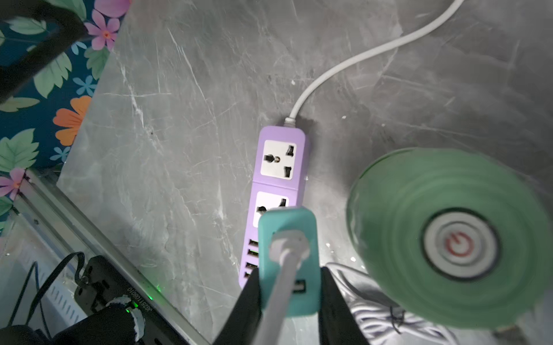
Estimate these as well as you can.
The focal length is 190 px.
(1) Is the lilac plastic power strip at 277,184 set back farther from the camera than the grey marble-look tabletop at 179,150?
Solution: no
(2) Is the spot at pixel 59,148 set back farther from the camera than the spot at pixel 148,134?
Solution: yes
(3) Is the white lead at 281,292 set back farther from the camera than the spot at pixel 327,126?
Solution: no
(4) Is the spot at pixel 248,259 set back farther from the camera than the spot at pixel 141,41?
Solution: no
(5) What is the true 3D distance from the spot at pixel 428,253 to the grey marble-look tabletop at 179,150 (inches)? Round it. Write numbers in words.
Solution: eleven inches
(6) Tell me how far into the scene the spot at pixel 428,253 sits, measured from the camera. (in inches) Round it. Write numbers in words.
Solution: three inches
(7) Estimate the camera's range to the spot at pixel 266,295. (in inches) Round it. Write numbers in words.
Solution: three inches
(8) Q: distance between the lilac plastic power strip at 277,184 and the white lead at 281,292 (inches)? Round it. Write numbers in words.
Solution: five inches
